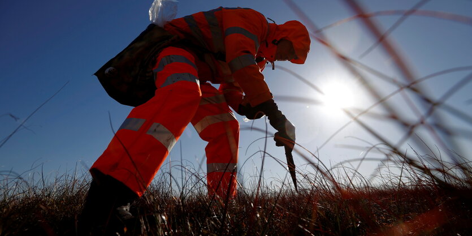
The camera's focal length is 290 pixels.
**Determine the physical width of the orange hood. (in m) Reply in plain English.**
The orange hood is roughly 0.29 m across.

**How far into the scene is the orange hood, counting from the camera (m)? Reply in plain English.**
The orange hood is at a depth of 1.67 m.

**I'd like the real length of the black backpack, please. (in m) Reply in plain English.**
The longest visible dimension of the black backpack is 0.37 m.

**Compute the depth of the black backpack in camera coordinates. (in m) Reply in plain English.**
The distance from the camera to the black backpack is 1.25 m.

**How distant is the orange hood seen at [290, 35] from the black backpack seen at [135, 68] (m)? Reply in plain English.**
The Euclidean distance from the black backpack seen at [135, 68] to the orange hood seen at [290, 35] measures 0.90 m.

